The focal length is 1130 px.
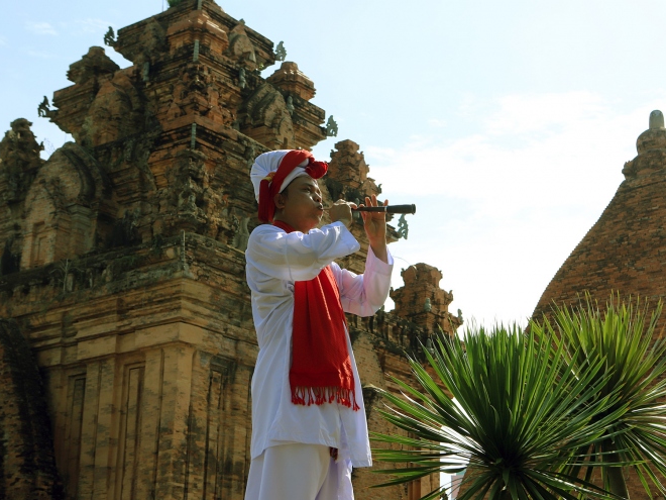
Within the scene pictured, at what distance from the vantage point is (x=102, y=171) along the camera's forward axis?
20092mm

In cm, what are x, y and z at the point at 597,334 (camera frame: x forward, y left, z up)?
(1022, -241, -77)

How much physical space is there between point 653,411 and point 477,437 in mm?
2151

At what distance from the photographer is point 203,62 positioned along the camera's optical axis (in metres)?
19.8

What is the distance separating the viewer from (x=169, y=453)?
1514 cm

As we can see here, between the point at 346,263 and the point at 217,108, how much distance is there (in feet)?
13.5

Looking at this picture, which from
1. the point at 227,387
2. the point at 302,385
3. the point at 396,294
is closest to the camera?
the point at 302,385

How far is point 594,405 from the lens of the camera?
9.41 meters

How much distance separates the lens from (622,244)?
18.9 metres

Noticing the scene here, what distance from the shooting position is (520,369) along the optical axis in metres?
8.72

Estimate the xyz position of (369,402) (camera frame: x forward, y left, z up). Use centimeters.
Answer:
(1826, -60, -247)

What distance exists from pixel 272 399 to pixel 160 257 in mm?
11385

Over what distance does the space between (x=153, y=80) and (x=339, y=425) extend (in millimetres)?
16335

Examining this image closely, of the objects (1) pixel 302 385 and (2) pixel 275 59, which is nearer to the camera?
(1) pixel 302 385

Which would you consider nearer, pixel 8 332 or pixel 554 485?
pixel 554 485

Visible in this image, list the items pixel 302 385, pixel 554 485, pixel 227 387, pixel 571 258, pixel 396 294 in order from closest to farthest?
1. pixel 302 385
2. pixel 554 485
3. pixel 227 387
4. pixel 571 258
5. pixel 396 294

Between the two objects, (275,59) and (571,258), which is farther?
(275,59)

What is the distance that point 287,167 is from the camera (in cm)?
564

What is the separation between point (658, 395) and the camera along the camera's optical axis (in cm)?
995

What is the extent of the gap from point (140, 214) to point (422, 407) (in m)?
11.2

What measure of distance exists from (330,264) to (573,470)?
15.0 feet

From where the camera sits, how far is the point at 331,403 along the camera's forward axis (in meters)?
5.24

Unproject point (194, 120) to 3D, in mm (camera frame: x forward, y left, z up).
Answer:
(17830, 2194, 2043)
